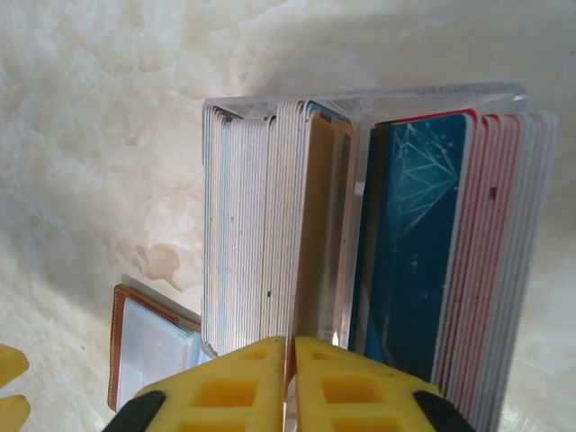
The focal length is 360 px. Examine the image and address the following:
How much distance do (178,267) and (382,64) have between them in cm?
15.7

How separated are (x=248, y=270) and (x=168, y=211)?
0.394 feet

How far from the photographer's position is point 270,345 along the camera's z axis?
0.273 feet

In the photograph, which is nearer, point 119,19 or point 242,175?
point 242,175

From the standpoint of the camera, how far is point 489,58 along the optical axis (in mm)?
123

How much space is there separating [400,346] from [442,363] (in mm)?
10

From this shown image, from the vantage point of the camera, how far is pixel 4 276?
0.333m

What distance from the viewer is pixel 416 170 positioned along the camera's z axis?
0.079 m

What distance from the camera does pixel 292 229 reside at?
3.79 inches

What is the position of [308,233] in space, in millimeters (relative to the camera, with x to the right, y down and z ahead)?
(5, 4, 96)

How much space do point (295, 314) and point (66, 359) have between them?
0.295m

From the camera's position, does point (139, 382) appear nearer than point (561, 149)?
No

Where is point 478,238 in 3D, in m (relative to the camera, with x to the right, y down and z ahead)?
(0.038, 0.004, 0.070)

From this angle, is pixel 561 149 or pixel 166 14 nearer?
pixel 561 149

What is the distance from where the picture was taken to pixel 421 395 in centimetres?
6.2

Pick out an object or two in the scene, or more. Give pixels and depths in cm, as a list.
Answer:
- credit cards [261,270]: 10.5 cm
- blue card [418,243]: 7.9 cm

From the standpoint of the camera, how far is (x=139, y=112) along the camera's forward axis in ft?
0.693

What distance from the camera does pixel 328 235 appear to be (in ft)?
0.341
